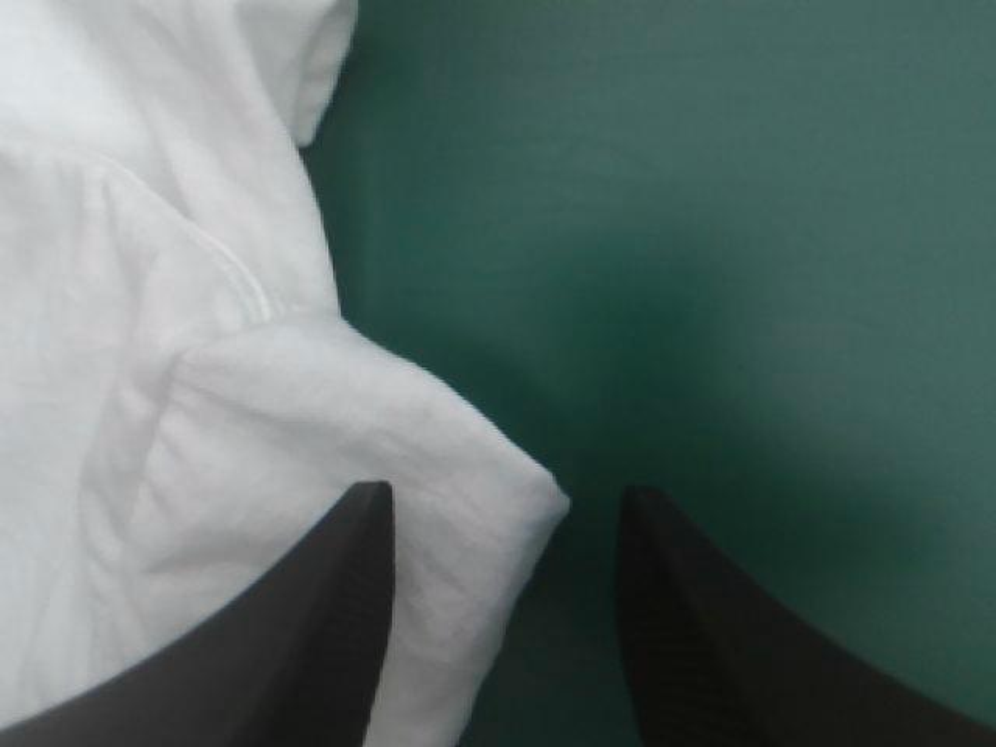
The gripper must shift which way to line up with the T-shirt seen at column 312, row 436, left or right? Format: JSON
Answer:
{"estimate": "left"}
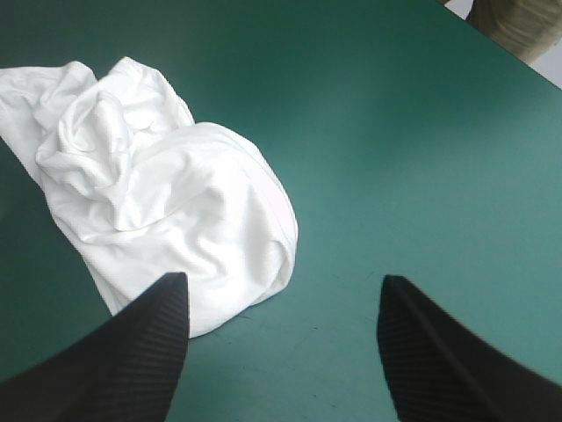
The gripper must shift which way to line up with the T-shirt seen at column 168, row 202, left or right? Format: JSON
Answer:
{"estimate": "left"}
